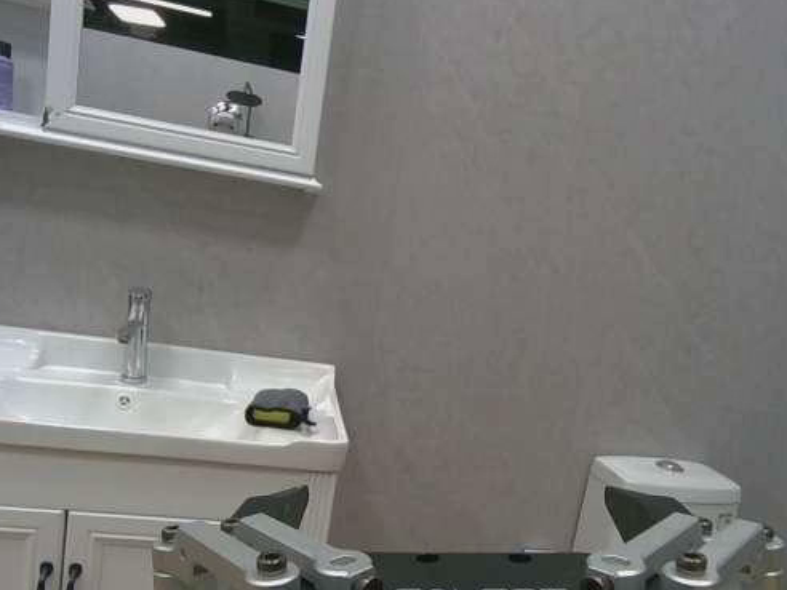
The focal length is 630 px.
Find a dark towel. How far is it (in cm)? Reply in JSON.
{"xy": [279, 410], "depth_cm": 109.9}
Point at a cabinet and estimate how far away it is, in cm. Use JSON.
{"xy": [197, 135], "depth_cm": 114.8}
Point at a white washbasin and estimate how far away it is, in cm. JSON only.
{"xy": [19, 427], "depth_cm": 85.0}
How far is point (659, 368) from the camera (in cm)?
156.4
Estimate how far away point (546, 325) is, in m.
1.483
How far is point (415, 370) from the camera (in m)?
1.440
